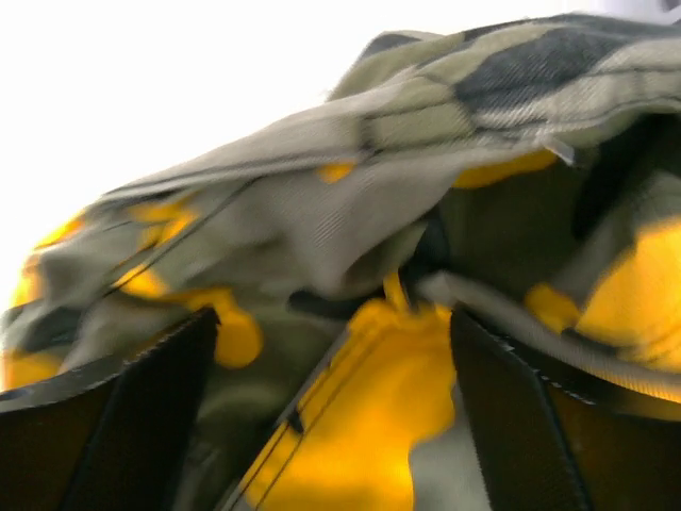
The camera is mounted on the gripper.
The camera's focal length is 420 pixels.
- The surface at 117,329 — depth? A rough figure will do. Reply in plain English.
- The distance from the camera to the surface at 117,329 comes out to 12 cm.
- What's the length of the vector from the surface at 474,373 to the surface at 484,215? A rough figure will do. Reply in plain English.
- The distance of the surface at 474,373 from the surface at 484,215 is about 5 cm.
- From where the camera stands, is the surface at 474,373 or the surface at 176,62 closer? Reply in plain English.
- Of the two, the surface at 474,373 and the surface at 176,62, the one nearest the camera is the surface at 474,373.
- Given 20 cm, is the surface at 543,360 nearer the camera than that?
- yes
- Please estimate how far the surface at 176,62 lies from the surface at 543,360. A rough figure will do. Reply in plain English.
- Straight-line distance, the surface at 176,62 to the surface at 543,360: 19 cm.
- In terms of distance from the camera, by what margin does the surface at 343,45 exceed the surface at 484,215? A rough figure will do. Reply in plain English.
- Depth-wise, the surface at 343,45 exceeds the surface at 484,215 by 5 cm.
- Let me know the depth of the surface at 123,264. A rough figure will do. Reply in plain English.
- The range from the camera to the surface at 123,264 is 11 cm.
